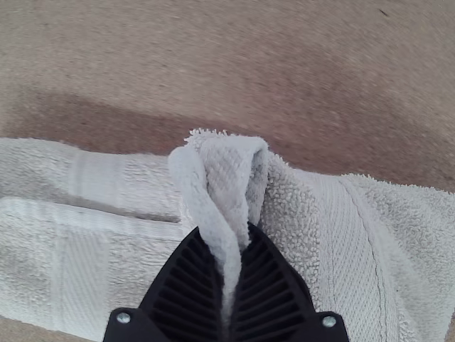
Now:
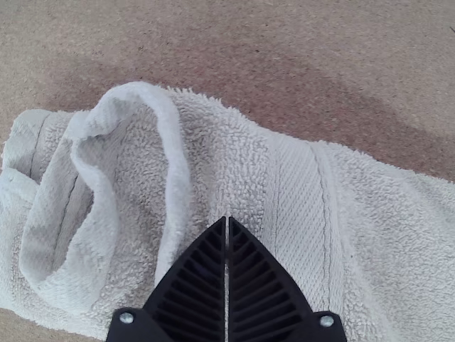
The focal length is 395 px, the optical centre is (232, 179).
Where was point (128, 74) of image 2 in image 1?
[62, 101]
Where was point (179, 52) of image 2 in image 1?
[102, 77]
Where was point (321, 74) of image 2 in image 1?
[231, 82]
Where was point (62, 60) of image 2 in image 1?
[13, 92]
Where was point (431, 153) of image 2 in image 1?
[358, 151]
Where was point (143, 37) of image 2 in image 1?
[73, 67]
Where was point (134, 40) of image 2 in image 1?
[66, 70]
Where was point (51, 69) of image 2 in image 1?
[5, 101]
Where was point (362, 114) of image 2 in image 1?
[275, 117]
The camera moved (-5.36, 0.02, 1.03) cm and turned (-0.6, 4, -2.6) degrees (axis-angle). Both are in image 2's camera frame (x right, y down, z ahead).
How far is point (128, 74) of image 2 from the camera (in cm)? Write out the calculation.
In image 1: (62, 101)
Lens distortion: too large to triangulate
Depth by eye ≈ 17.0 cm
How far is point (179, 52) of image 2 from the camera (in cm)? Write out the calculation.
In image 1: (102, 77)
Lens distortion: too large to triangulate
Depth by eye ≈ 17.2 cm
